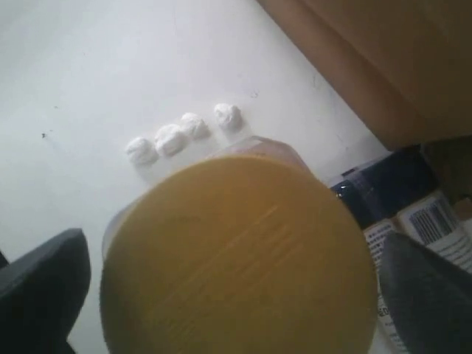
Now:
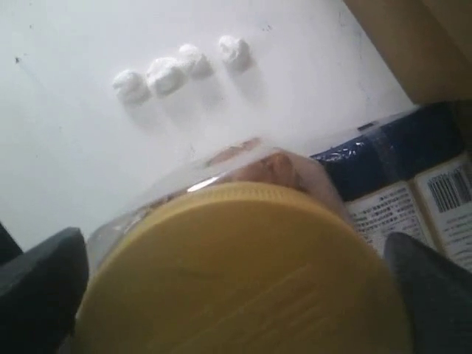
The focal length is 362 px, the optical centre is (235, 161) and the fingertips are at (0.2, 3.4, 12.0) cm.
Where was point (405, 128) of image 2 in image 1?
[381, 171]
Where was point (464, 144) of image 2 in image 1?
[437, 181]
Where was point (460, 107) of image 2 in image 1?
[428, 149]
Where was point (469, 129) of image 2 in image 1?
[439, 168]
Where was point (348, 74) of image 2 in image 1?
[327, 128]
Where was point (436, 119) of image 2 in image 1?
[408, 161]
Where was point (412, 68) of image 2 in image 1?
[379, 118]
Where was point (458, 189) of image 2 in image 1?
[437, 222]
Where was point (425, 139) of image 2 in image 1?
[400, 179]
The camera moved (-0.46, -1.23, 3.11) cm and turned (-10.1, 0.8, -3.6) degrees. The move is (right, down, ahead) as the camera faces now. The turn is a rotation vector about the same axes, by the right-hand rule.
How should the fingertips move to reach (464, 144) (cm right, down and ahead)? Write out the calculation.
Match in image 1: (437, 181)
Lens distortion: small
Corrected for the turn = (437, 181) rotated by (10.1, -0.8, 3.6) degrees = (431, 130)
Disparity in x = 431 − 464 = -33 px
Pixels from centre = 431 − 235 = 196 px
Depth = (focal length × move right − pixels from centre × move ahead) / disparity = (362 × (-0.46) − 196 × 3.11) / (-33) = (-166.52 − 609.56) / (-33) = -776.08 / (-33) = 23.5 cm
Right of the camera ≈ 14.7 cm
Down from the camera ≈ -1.1 cm
From the fingertips = (right, down, depth) − fingertips = (14.7, -1.1, 23.5) − (0.2, 3.4, 12.0) = (14.5, -4.5, 11.5) cm
Between the fingers? no
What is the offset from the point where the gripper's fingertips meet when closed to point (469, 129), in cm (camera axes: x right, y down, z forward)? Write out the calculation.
Match in image 1: (439, 168)
Lens distortion: small
Corrected for the turn = (439, 168) rotated by (10.1, -0.8, 3.6) degrees = (435, 117)
Disparity in x = 435 − 469 = -34 px
Pixels from centre = 435 − 235 = 200 px
Depth = (focal length × move right − pixels from centre × move ahead) / disparity = (362 × (-0.46) − 200 × 3.11) / (-34) = (-166.52 − 622) / (-34) = -788.52 / (-34) = 23.2 cm
Right of the camera ≈ 14.8 cm
Down from the camera ≈ -2.0 cm
From the fingertips = (right, down, depth) − fingertips = (14.8, -2.0, 23.2) − (0.2, 3.4, 12.0) = (14.6, -5.4, 11.2) cm
Between the fingers? no
